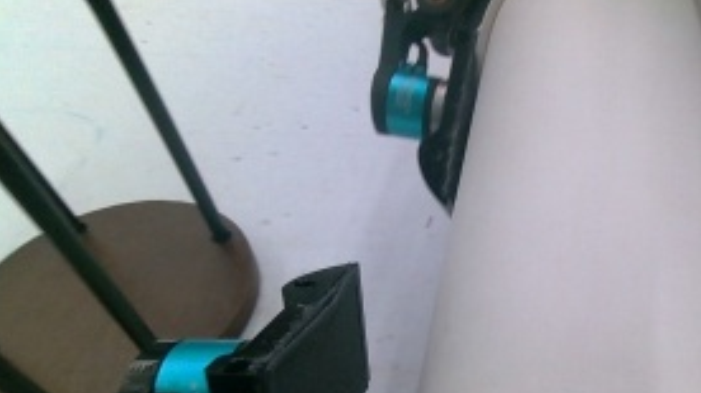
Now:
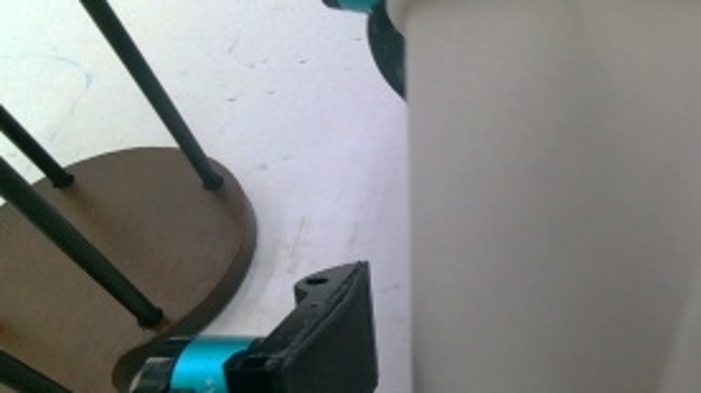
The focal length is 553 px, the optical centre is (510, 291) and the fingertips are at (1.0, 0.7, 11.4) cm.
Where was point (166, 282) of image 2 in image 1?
[174, 327]
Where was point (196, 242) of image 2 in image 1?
[204, 290]
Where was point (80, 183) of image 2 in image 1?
[91, 231]
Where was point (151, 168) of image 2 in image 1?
[160, 220]
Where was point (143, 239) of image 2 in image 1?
[152, 286]
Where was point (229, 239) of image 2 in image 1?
[235, 288]
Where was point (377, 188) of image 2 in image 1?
[372, 245]
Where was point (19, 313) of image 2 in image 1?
[29, 353]
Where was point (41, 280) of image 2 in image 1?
[53, 321]
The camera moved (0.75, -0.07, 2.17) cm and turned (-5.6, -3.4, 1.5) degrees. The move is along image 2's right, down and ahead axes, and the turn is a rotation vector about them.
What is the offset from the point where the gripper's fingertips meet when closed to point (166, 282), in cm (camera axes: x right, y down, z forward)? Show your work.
Match in image 1: (174, 327)
Lens distortion: small
Without the rotation = (174, 327) rotated by (5.6, 3.4, -1.5) degrees = (218, 281)
Parallax in x = 218 - 166 = 52 px
Pixels from centre = 218 - 510 = -292 px
Depth = (focal length * move right - pixels from centre * move ahead) / parallax = (553 * 0.75 - (-292) * 2.17) / 52 = (414.75 - (-633.64)) / 52 = 1048.39 / 52 = 20.2 cm
Right of the camera = (x - centre x) * depth / focal length = (166 - 510) * 20.2 / 553 = -12.6 cm
Down from the camera = (y - centre y) * depth / focal length = (282 - 291) * 20.2 / 553 = -0.3 cm
Offset = (right, down, depth) - fingertips = (-12.6, -0.3, 20.2) - (1.0, 0.7, 11.4) = (-13.6, -1.0, 8.8) cm
Would closing now pinch that exact spot? no
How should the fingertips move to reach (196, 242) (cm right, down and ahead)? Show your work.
Match in image 1: (204, 290)
Lens distortion: small
Without the rotation = (204, 290) rotated by (5.6, 3.4, -1.5) degrees = (244, 244)
Parallax in x = 244 - 196 = 48 px
Pixels from centre = 244 - 510 = -266 px
Depth = (focal length * move right - pixels from centre * move ahead) / parallax = (553 * 0.75 - (-266) * 2.17) / 48 = (414.75 - (-577.22)) / 48 = 991.97 / 48 = 20.7 cm
Right of the camera ≈ -11.9 cm
Down from the camera ≈ -1.9 cm
Offset = (right, down, depth) - fingertips = (-11.9, -1.9, 20.7) - (1.0, 0.7, 11.4) = (-12.9, -2.6, 9.3) cm
Would closing now pinch that exact spot? no
